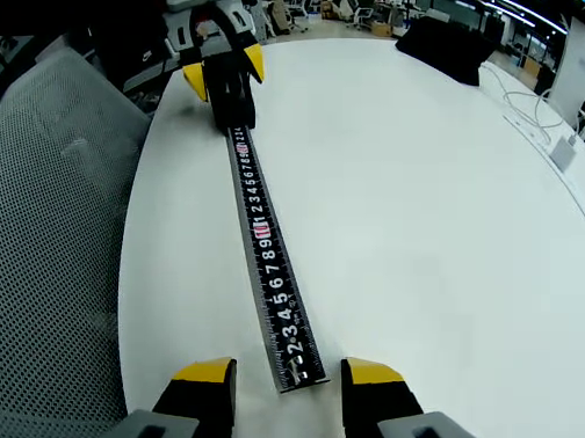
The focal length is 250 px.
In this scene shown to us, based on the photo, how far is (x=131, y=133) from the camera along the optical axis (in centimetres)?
28.4

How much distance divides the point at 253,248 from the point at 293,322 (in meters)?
0.059

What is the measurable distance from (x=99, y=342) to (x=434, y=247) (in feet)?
0.889

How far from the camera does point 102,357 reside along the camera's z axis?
126 mm

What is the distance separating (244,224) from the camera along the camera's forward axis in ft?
0.592

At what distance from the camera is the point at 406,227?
0.172 metres

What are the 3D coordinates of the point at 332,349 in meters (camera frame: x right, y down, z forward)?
(0.024, 0.074, 0.126)

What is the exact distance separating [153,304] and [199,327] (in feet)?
0.138

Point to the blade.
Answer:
(262, 233)

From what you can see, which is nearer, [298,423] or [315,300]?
[298,423]

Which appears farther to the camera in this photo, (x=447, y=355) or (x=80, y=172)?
(x=80, y=172)

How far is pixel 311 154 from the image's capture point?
22.6 cm

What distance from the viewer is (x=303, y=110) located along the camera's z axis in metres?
0.277

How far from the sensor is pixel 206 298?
5.92 inches

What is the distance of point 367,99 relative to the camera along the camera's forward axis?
29.2 cm

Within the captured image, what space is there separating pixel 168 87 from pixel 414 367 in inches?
22.39

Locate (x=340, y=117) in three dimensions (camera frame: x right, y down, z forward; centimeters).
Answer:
(5.6, -11.8, 26.4)

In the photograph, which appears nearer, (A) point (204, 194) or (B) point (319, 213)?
(B) point (319, 213)
